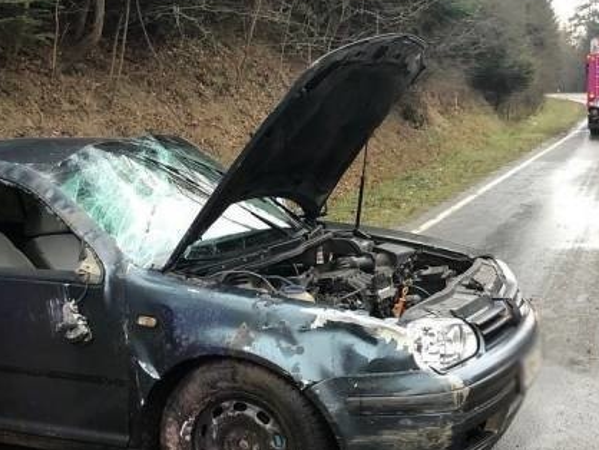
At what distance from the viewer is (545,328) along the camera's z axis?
264 inches

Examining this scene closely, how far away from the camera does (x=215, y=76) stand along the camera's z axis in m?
19.1

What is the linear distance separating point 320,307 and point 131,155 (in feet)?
5.12

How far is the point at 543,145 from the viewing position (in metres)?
28.5

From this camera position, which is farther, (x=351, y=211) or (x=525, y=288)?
(x=351, y=211)

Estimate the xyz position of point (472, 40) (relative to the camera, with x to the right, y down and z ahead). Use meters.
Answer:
(5.13, -5.48, 28.05)

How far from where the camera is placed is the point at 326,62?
3919 millimetres

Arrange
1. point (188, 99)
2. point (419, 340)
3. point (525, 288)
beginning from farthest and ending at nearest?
1. point (188, 99)
2. point (525, 288)
3. point (419, 340)

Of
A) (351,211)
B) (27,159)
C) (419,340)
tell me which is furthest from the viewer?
(351,211)

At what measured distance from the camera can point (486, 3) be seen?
2816cm

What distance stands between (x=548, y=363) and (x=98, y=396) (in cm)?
316

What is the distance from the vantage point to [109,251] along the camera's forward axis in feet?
12.7

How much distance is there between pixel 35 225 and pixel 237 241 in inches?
49.1

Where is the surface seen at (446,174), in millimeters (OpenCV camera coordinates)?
(3057, -1052, 19448)

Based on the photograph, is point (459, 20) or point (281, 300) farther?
point (459, 20)

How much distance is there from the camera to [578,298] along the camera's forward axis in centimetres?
766

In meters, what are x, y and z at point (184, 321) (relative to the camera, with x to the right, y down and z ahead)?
(-0.47, 0.39, 3.67)

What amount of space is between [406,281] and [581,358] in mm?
1848

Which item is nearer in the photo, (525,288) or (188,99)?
(525,288)

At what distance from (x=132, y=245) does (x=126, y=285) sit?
0.25 meters

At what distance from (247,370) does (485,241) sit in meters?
7.37

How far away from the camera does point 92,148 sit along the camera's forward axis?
450cm

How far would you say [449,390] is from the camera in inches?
137
